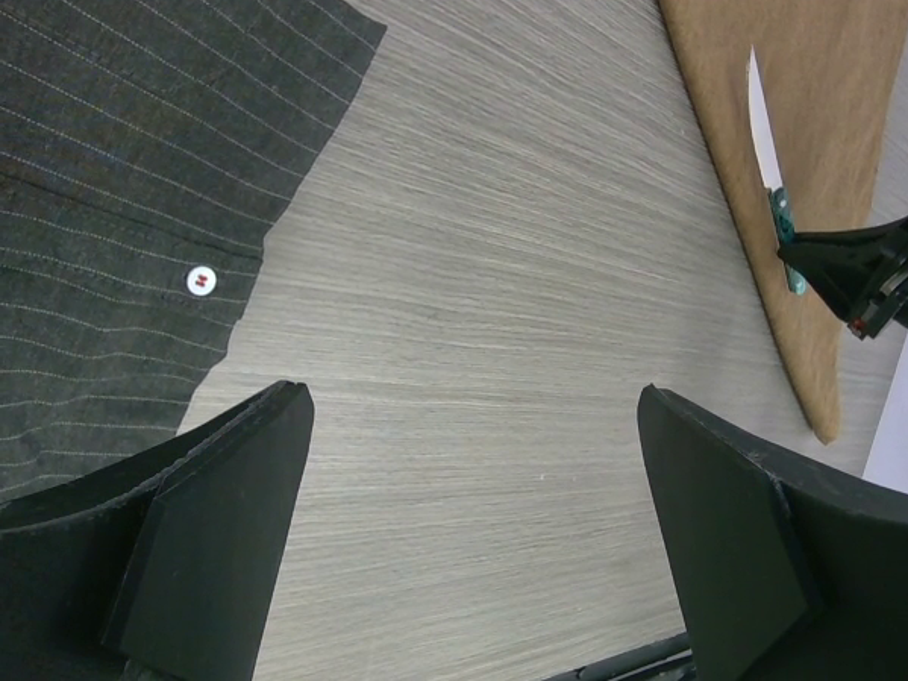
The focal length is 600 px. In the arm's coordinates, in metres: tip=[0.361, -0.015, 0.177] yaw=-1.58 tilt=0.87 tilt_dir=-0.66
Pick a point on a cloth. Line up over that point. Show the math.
Cloth: pixel (176, 85)
Where the gripper would land: (269, 296)
Offset right in the picture: about -0.041 m
Offset up in the picture: about 0.084 m
Picture right, in the arm's axes = (cos(yaw), sin(yaw)) = (cos(-1.58), sin(-1.58)) = (-0.009, -1.000)
Picture up, in the arm's axes = (-sin(yaw), cos(yaw)) = (1.000, -0.009)
Move = offset right * picture right + offset up * picture up = -0.041 * (-0.009, -1.000) + 0.084 * (1.000, -0.009) = (0.084, 0.040) m
Goal = tip + move = (0.361, -0.015) + (0.084, 0.040) = (0.445, 0.025) m
Length of the move = sqrt(0.084^2 + 0.040^2) = 0.093 m
Already lined up (within 0.02 m)? 0.093 >= 0.02, so no
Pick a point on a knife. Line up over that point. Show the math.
Knife: pixel (763, 138)
Where the gripper would land: (269, 296)
Offset right in the picture: about 0.395 m
Offset up in the picture: about 0.089 m
Picture right, in the arm's axes = (cos(yaw), sin(yaw)) = (cos(-1.58), sin(-1.58)) = (-0.009, -1.000)
Picture up, in the arm's axes = (-sin(yaw), cos(yaw)) = (1.000, -0.009)
Move = offset right * picture right + offset up * picture up = 0.395 * (-0.009, -1.000) + 0.089 * (1.000, -0.009) = (0.085, -0.396) m
Goal = tip + move = (0.361, -0.015) + (0.085, -0.396) = (0.446, -0.411) m
Length of the move = sqrt(0.085^2 + (-0.396)^2) = 0.405 m
Already lined up (within 0.02 m)? 0.405 >= 0.02, so no
